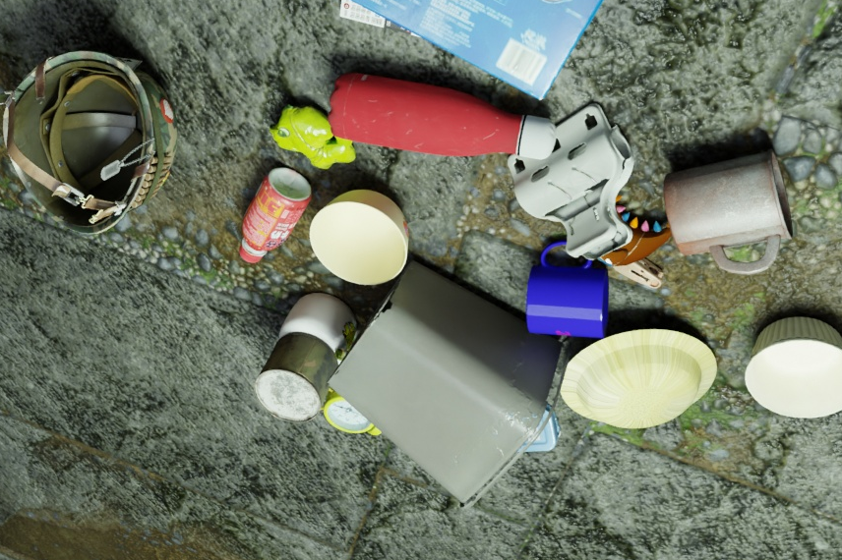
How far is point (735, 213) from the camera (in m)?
0.851
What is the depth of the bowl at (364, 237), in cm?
107.2
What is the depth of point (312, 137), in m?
1.029
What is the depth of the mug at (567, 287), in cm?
103.9
